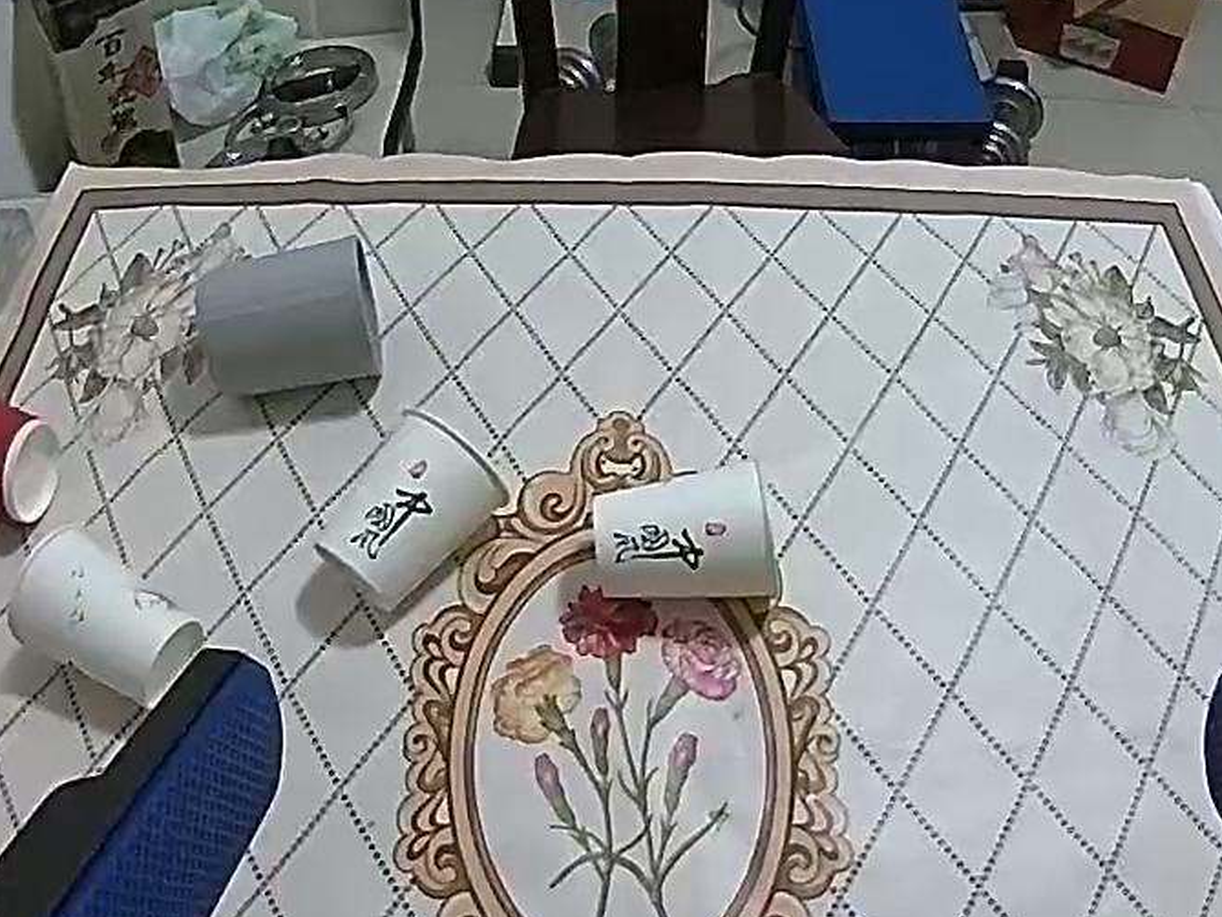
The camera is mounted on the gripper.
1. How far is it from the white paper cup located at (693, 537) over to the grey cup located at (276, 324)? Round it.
around 11 inches
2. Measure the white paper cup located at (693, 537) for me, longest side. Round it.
around 3 inches
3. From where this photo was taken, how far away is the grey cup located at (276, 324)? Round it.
around 24 inches
